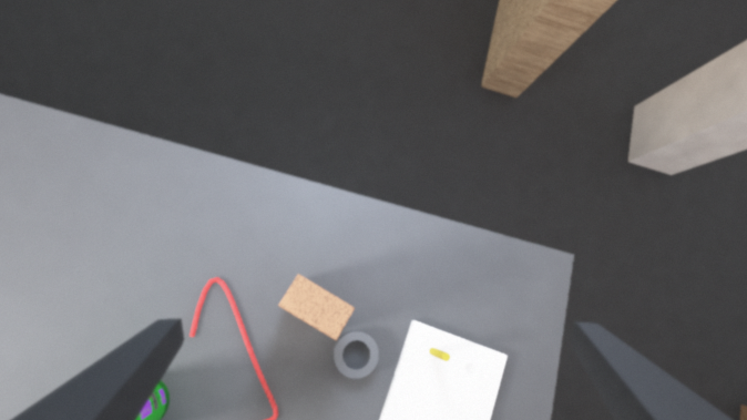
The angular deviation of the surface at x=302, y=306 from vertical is 90 deg.
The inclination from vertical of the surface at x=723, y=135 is 0 deg.
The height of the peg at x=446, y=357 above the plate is 6 cm.
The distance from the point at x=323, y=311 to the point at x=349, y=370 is 14 cm.
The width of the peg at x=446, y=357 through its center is 1 cm.
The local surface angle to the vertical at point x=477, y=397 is 90 deg.
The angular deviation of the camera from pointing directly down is 13 deg.
